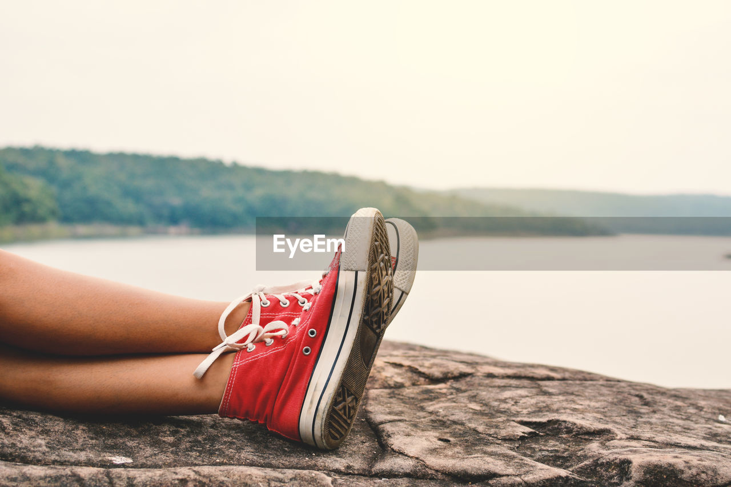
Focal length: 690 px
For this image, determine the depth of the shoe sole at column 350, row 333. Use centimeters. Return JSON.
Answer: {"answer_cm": 71.0}
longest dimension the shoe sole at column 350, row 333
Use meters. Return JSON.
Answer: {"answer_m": 0.250}
